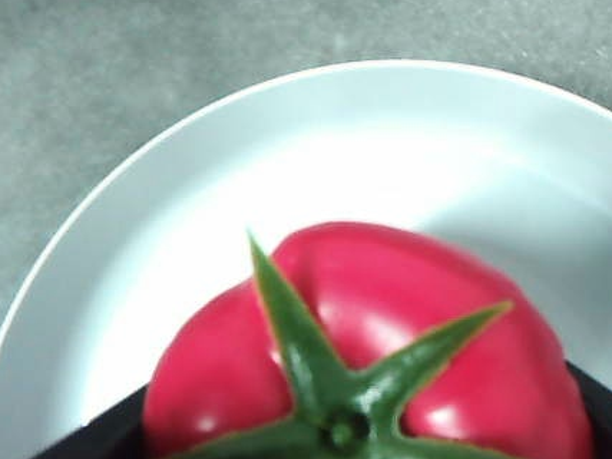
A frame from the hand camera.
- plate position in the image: [470, 162]
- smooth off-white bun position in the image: not in this picture
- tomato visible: yes
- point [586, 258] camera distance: 142mm
